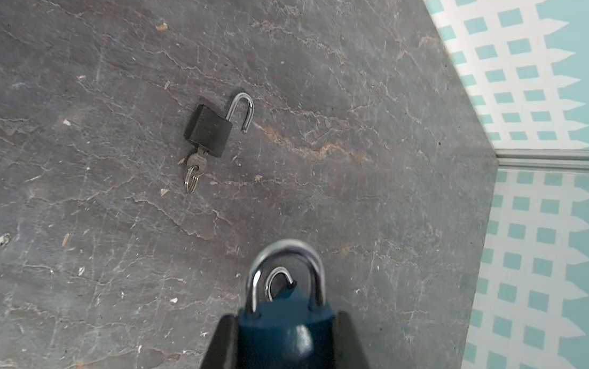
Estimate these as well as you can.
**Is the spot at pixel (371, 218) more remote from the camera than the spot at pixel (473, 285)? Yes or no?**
No.

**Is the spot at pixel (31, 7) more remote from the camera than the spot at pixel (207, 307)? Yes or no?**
No.

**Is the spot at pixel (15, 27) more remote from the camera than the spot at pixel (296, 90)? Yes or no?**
No.

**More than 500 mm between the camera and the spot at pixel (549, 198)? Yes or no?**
Yes.

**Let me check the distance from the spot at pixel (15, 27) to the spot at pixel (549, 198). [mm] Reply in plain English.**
Straight-line distance, the spot at pixel (15, 27) to the spot at pixel (549, 198): 903 mm.

